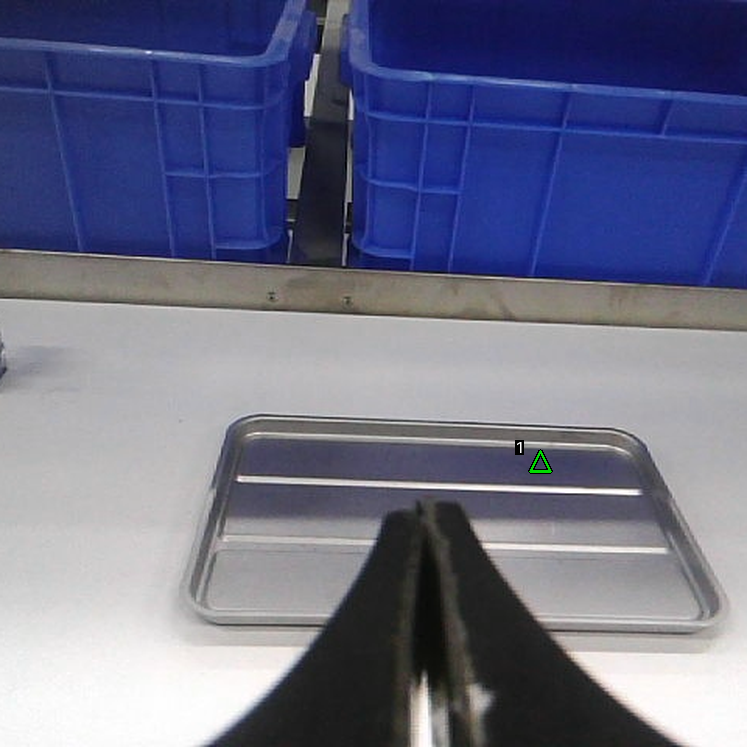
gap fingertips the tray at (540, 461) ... 328 mm
